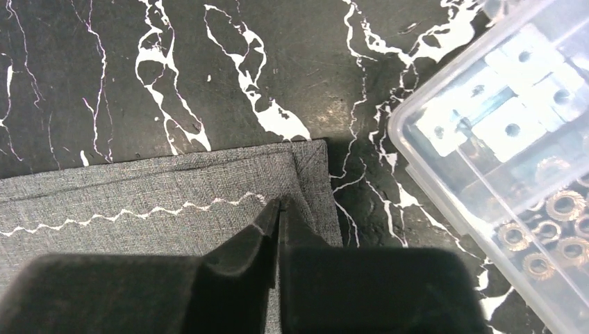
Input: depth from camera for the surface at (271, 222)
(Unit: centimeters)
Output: approximately 11.0 cm
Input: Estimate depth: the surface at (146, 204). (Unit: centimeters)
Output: approximately 17.5 cm
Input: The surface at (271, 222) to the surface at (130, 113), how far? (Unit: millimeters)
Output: approximately 114 mm
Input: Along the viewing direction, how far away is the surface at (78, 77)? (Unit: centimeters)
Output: approximately 17.2 cm
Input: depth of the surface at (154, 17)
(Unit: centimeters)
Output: approximately 15.4 cm
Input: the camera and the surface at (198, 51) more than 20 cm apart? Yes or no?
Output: no
